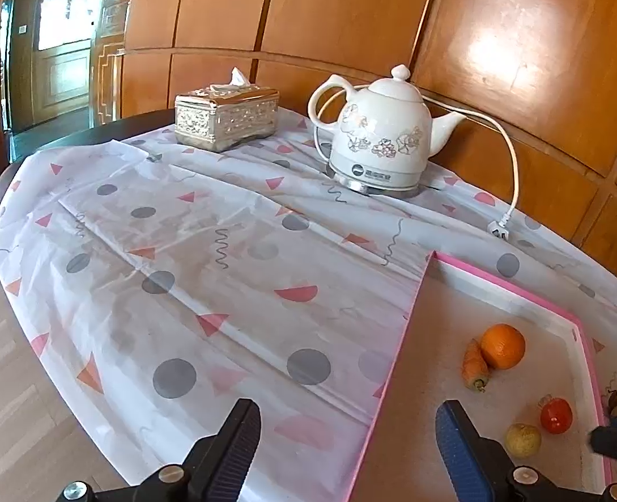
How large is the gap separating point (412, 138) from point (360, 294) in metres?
0.27

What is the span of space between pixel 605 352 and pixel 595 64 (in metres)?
0.44

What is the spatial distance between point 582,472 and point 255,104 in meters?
0.69

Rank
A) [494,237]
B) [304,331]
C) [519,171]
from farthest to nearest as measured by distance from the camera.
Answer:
[519,171], [494,237], [304,331]

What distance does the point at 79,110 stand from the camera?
95.78 inches

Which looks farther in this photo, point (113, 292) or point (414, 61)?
point (414, 61)

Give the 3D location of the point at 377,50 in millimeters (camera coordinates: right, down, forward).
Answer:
(117, -389, 576)

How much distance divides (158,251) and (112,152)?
35.4 cm

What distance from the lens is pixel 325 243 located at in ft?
1.22

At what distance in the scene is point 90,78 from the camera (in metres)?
2.04

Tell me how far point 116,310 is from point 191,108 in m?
0.42

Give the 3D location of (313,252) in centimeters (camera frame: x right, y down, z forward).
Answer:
(0.5, 0.1, 35.6)

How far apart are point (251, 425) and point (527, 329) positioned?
318 mm

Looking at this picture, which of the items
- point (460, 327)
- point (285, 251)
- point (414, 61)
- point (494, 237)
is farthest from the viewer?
point (414, 61)

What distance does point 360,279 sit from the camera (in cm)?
33.0

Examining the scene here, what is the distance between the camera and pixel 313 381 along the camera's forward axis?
8.85 inches

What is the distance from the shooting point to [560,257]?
0.45 metres

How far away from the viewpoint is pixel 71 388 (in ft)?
0.69

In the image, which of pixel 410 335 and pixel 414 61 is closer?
pixel 410 335

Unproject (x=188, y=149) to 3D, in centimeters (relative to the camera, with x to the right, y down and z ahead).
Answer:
(-20.7, -18.0, 56.2)

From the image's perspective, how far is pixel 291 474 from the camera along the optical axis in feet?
0.55

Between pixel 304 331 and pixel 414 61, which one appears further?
pixel 414 61

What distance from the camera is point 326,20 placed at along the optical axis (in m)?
0.61
